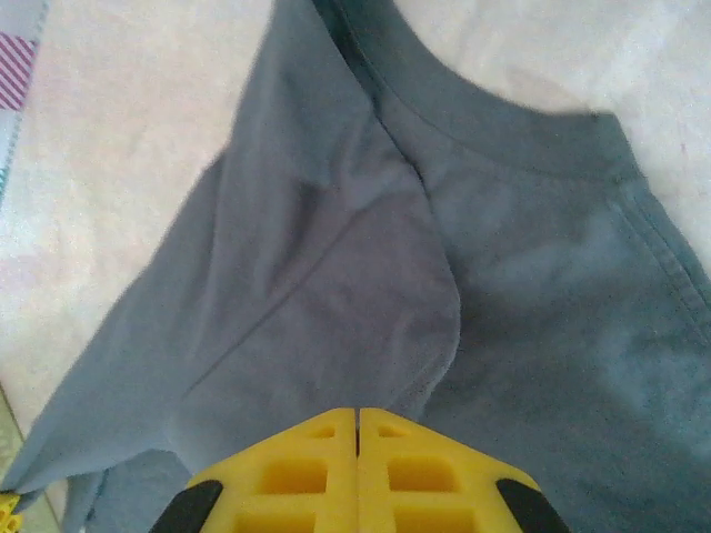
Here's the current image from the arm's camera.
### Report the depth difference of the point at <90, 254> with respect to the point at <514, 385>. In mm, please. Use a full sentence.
The additional distance from the camera to the point at <90, 254>, beyond the point at <514, 385>, is 216 millimetres.

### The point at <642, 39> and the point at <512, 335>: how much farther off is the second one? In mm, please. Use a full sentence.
The range offset of the point at <512, 335> beyond the point at <642, 39> is 41 millimetres.

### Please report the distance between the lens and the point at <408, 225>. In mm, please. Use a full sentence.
The point at <408, 225> has a depth from the camera of 216 millimetres.

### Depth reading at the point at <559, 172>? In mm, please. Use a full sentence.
The camera is separated from the point at <559, 172> by 180 millimetres.

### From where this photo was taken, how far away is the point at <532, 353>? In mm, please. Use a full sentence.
Measured from the camera, the point at <532, 353> is 197 millimetres away.

